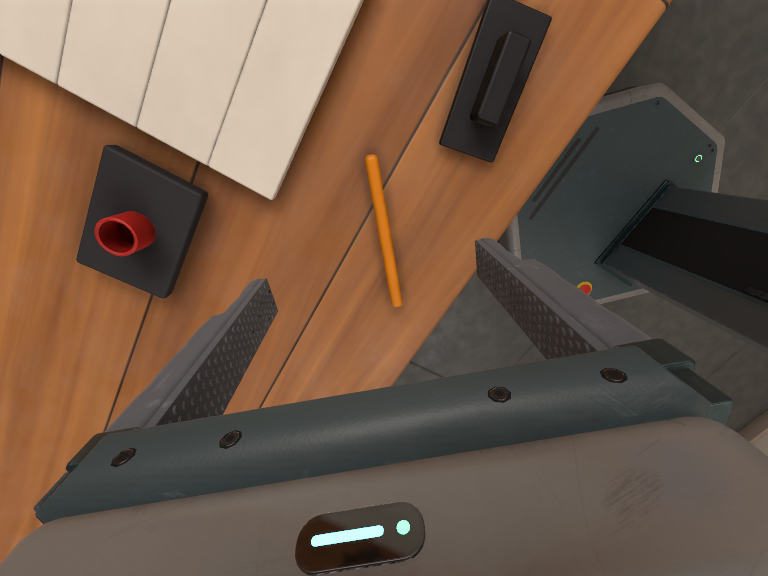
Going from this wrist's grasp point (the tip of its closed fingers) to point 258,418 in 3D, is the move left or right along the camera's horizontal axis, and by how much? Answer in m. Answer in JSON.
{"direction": "left", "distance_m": 0.022}

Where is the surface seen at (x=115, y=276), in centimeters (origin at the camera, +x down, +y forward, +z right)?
(-0.9, 26.8, -21.7)

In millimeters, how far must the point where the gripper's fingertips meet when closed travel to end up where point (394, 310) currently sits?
106

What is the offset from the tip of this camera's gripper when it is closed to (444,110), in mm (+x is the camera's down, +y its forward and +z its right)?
(-123, 36, 51)

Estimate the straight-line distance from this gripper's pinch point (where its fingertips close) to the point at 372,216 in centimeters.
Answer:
8.3

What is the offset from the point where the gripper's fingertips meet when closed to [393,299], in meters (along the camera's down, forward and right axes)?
(0.017, 0.085, 0.015)

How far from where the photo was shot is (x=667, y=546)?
0.041 metres

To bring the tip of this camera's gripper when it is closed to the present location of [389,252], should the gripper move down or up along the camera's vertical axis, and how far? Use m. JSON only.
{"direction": "up", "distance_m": 0.022}

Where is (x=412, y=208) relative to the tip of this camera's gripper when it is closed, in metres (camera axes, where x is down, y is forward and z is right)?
(-0.058, 0.064, 0.030)

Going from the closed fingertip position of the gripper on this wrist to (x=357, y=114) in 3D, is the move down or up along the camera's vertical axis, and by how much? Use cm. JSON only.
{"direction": "up", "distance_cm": 12.0}

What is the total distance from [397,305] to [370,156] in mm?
125

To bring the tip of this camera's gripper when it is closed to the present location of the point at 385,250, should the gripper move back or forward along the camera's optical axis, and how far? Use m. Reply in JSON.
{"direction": "forward", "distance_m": 0.067}

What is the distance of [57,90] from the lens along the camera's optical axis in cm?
22.8

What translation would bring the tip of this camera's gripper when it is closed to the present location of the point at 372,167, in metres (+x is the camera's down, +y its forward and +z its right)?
(-0.083, 0.040, -0.002)

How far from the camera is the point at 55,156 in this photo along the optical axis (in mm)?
244

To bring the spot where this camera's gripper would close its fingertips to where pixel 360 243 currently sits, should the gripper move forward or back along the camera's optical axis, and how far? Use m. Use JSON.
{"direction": "forward", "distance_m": 0.073}

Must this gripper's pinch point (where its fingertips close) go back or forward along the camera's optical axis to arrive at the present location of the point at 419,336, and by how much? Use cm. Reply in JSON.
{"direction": "forward", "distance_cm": 11.3}

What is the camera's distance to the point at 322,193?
0.864ft
